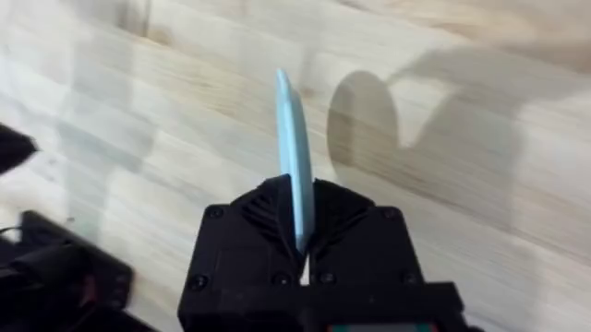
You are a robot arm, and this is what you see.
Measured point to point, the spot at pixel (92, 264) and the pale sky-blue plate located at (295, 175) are 43.0cm apart.
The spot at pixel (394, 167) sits 31.4cm from the camera.
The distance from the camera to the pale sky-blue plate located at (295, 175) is 15.6cm.
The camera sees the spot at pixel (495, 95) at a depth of 27.6cm.
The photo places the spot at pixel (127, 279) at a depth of 44.6cm.
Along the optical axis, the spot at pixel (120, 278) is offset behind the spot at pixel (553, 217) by 16.2cm.
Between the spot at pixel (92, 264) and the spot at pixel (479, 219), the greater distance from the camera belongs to the spot at pixel (92, 264).
